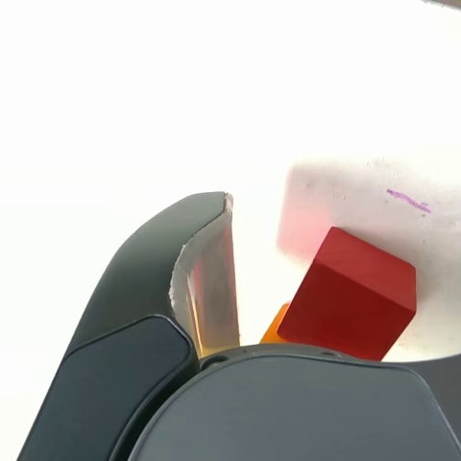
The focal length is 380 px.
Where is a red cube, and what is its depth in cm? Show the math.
Pixel: (352, 304)
Opposite edges: (303, 280), (404, 330)
Size in the image = √((404 − 303)² + (330 − 280)²) = 113 px
Real size ≈ 3.9 cm
Distance = focal length × real size ÷ size in the image = 380 × 3.9 ÷ 113 = 13.1 cm
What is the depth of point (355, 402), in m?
0.05
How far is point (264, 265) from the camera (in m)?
0.20
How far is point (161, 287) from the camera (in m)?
0.08
